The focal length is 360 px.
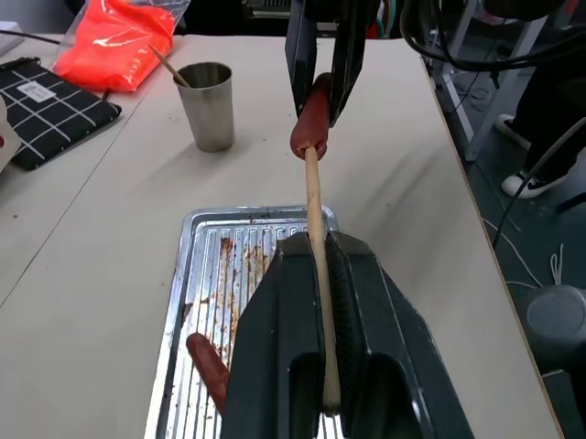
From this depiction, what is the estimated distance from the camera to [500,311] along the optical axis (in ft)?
0.89

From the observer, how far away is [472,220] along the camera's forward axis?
0.34 m

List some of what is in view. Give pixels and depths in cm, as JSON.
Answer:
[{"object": "skewer", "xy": [313, 215], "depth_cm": 10.1}]

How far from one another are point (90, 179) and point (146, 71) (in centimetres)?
23.1

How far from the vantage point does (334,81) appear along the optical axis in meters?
0.17

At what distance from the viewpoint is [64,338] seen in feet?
0.87

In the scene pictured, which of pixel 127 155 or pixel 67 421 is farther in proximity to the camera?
pixel 127 155

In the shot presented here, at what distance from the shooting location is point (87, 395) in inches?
9.33

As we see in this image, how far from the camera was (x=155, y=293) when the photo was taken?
288 mm

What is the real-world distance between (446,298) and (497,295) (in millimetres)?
42

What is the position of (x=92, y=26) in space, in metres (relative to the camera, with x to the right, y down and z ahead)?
(-0.307, -0.311, 0.565)

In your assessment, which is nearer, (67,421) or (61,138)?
(67,421)

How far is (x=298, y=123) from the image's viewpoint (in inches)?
6.01

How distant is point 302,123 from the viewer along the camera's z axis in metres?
0.15

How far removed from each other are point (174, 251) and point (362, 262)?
26.8 cm

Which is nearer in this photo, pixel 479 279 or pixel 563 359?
pixel 479 279

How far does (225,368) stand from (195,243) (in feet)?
0.39

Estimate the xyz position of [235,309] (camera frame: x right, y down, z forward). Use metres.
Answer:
(-0.039, 0.066, 0.272)
